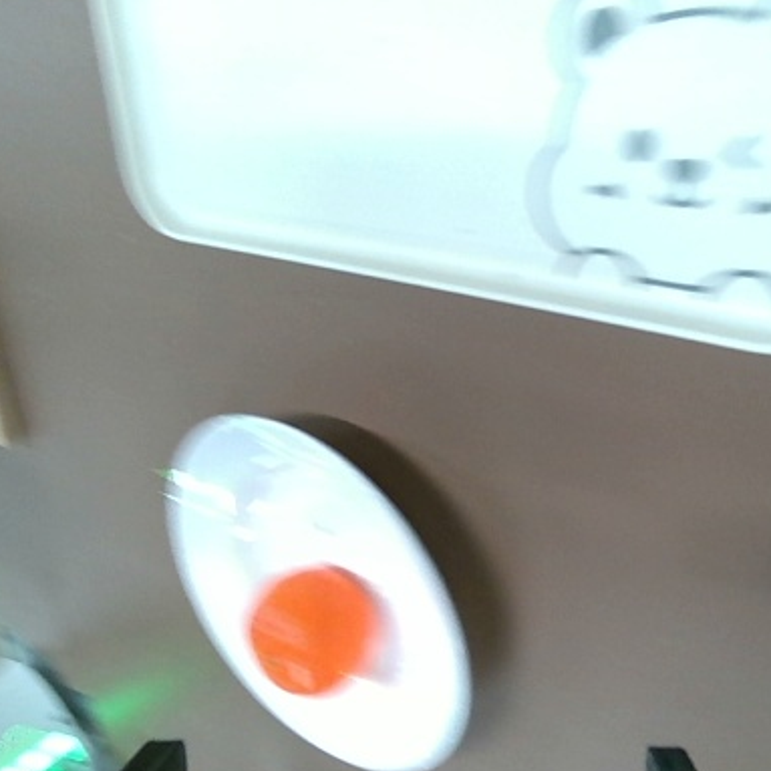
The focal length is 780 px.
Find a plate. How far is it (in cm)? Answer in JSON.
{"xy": [413, 723], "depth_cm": 41.8}
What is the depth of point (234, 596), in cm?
49.4
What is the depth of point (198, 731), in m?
0.661
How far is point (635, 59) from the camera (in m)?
0.252
